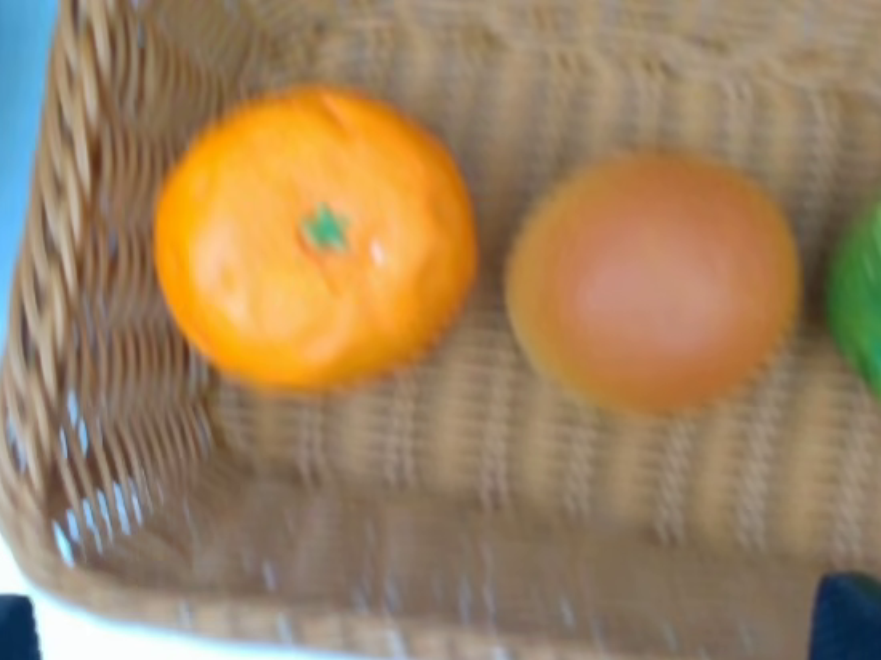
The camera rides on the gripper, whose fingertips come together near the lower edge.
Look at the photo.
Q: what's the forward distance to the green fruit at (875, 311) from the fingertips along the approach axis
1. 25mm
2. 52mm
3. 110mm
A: 3. 110mm
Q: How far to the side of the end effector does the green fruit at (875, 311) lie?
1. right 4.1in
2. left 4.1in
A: 1. right 4.1in
